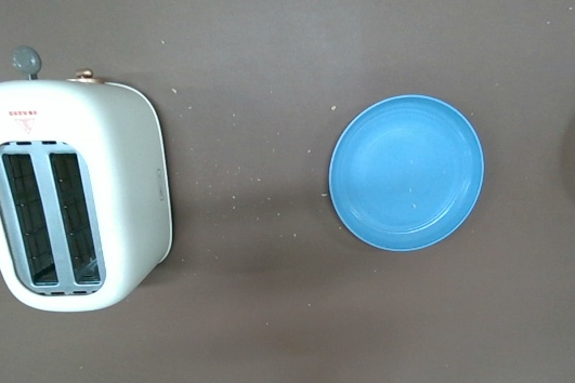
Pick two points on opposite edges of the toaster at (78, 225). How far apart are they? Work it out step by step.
Physical size ≈ 21.6 cm
Opposite edges: (54, 80), (92, 309)
Size in the image = sqrt((92 - 54)^2 + (309 - 80)^2) = 232 px
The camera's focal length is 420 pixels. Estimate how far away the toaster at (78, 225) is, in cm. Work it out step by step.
Distance = focal length * physical size / size in the image = 420 * 21.6 / 232 = 39.1 cm
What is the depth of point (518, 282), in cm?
60.9
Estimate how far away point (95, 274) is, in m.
0.421
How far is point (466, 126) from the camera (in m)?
0.519
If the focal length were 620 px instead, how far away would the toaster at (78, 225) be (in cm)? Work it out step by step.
Distance = focal length * physical size / size in the image = 620 * 21.6 / 232 = 57.7 cm
